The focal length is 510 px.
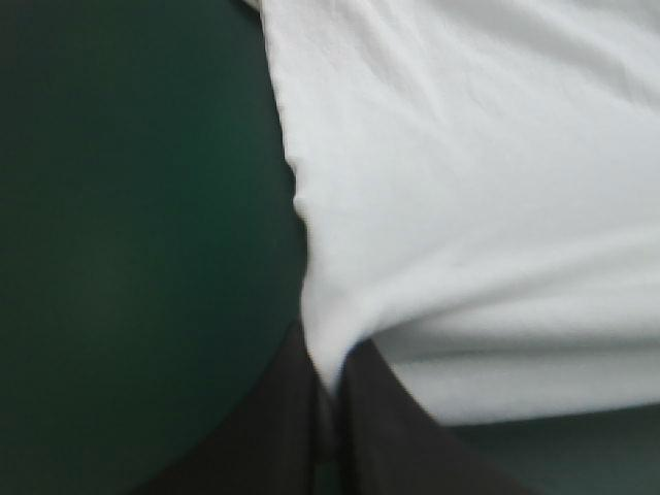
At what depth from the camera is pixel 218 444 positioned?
0.07 m

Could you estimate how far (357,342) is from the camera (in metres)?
0.10

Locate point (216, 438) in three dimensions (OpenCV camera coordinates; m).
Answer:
(-0.015, 0.030, 0.072)

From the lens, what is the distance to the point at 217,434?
0.239ft

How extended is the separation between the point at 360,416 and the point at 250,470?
0.02m

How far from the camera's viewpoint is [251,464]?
0.211 ft

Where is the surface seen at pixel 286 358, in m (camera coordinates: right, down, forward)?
(-0.007, 0.026, 0.096)

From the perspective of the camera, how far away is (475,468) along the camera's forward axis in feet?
0.21

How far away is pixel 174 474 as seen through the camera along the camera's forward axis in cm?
6.2

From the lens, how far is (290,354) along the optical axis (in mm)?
97

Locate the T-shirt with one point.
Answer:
[474, 186]

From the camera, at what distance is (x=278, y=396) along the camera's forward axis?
8.3 cm

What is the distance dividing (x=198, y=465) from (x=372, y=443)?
0.075ft
